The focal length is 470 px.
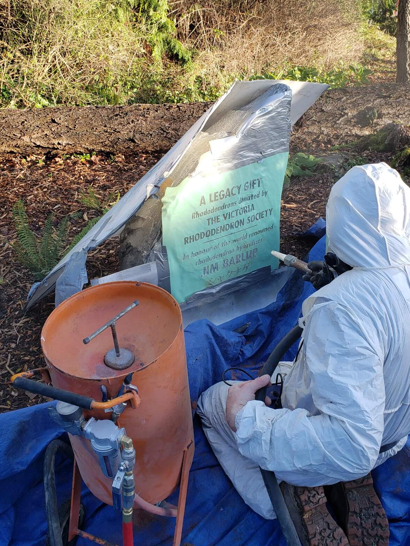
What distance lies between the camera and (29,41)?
6894 millimetres

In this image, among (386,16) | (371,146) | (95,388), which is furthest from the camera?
(386,16)

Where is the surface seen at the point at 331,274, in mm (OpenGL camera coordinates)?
(506, -4, -1894)

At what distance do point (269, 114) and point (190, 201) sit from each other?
725 millimetres

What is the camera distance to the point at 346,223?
5.15 ft

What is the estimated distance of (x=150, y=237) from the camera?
111 inches

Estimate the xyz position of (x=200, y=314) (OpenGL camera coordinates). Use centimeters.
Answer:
(-3, -25, -299)

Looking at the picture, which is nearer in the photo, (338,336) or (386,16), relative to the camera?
(338,336)

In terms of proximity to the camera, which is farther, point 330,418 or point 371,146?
point 371,146

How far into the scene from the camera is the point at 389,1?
11341 millimetres

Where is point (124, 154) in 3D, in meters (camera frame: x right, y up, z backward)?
(-0.93, 1.37, -5.40)

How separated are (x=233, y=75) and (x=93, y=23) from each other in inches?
97.5

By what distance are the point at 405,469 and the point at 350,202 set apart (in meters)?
1.24

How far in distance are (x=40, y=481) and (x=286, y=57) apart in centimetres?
901

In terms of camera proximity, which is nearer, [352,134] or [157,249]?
[157,249]

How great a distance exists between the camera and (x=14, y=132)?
5.21 m

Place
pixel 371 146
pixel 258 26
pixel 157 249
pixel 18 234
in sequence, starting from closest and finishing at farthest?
pixel 157 249 < pixel 18 234 < pixel 371 146 < pixel 258 26

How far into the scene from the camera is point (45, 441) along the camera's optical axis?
214 cm

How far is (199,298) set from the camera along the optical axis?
2.92 m

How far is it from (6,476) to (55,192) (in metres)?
3.28

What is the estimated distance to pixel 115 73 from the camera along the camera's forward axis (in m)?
7.41

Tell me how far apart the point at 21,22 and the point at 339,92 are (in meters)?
4.76

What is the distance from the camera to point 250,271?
309 cm
